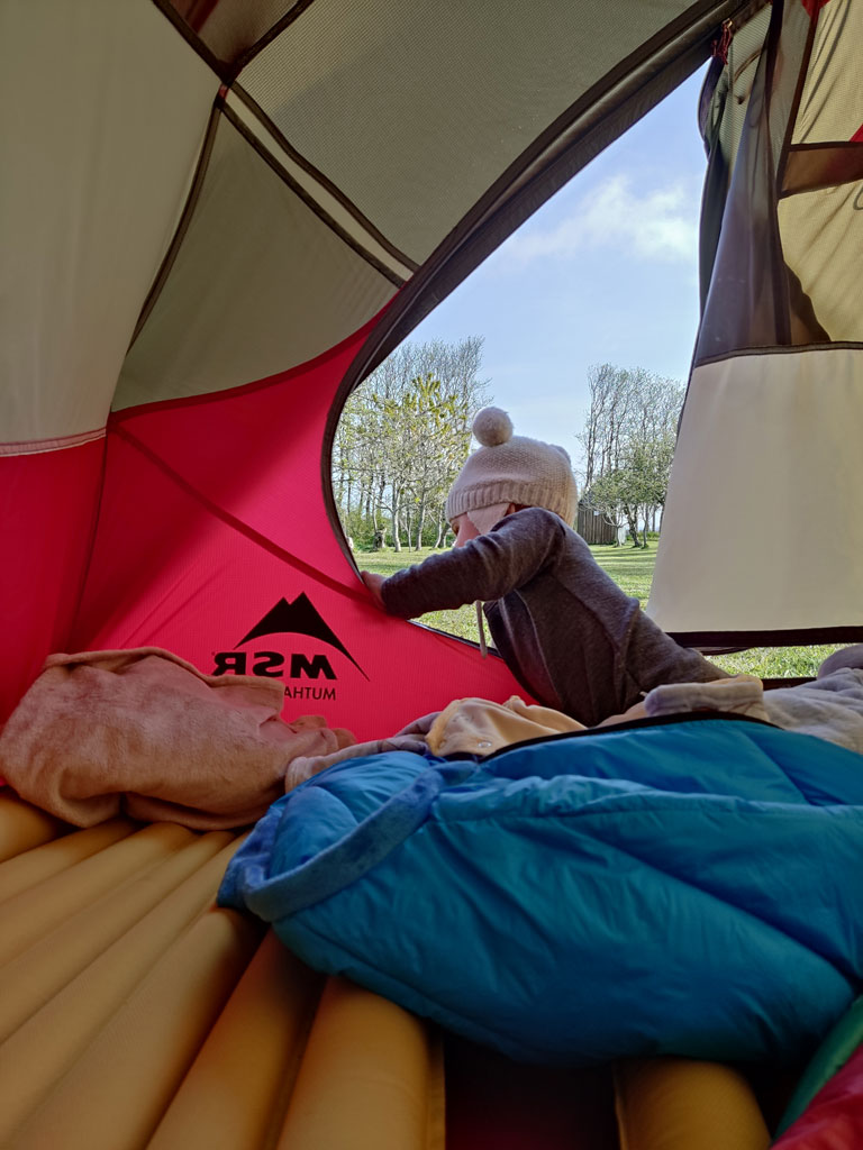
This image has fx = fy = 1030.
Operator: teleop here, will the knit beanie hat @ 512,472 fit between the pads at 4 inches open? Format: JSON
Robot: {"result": false}
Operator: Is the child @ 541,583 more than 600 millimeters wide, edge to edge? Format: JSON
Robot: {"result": false}
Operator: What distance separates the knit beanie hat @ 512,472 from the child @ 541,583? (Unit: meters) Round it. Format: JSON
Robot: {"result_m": 0.20}
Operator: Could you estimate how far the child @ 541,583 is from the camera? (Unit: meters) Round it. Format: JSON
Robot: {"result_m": 1.59}
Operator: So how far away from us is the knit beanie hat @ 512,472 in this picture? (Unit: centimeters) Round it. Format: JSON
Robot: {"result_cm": 166}
